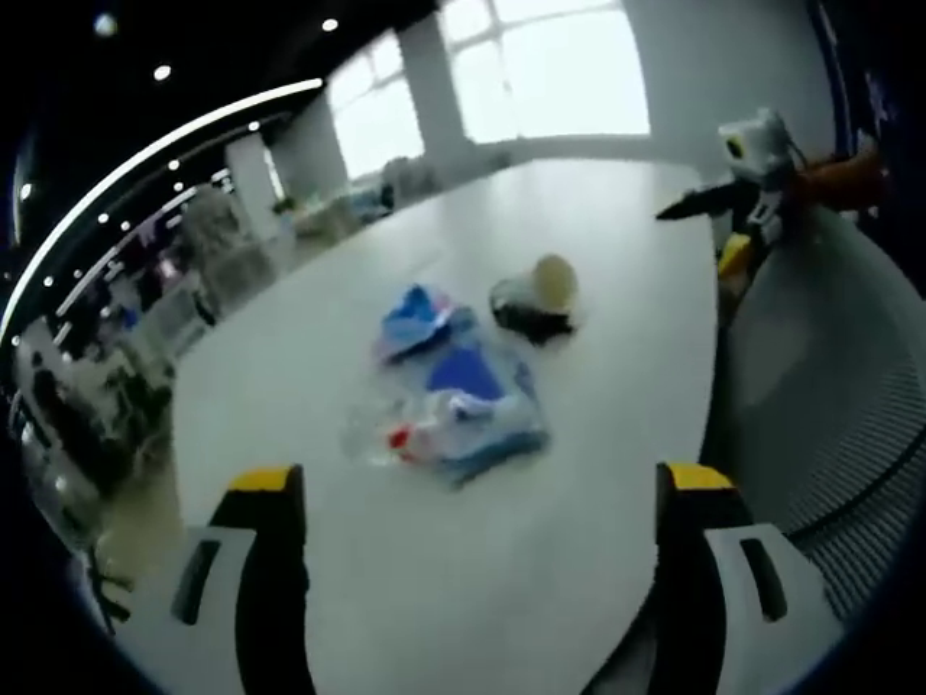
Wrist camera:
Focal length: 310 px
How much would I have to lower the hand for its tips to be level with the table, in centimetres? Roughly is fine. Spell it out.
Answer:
Thirteen centimetres.
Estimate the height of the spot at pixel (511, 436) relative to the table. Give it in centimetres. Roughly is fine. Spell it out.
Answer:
Two centimetres.
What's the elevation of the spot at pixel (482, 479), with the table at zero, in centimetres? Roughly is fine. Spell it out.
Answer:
Zero centimetres.
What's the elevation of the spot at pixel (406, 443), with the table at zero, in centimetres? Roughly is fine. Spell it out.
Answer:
Four centimetres.
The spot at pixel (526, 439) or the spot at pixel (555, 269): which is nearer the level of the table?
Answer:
The spot at pixel (526, 439).
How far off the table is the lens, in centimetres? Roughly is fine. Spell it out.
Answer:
Twenty-four centimetres.
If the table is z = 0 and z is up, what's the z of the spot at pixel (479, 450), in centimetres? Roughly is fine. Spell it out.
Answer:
Two centimetres.
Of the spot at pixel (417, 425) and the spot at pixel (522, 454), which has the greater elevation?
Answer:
The spot at pixel (417, 425).
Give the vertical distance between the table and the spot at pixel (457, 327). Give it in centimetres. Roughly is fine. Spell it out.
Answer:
Two centimetres.
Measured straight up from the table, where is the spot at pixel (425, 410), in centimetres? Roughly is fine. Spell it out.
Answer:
Five centimetres.
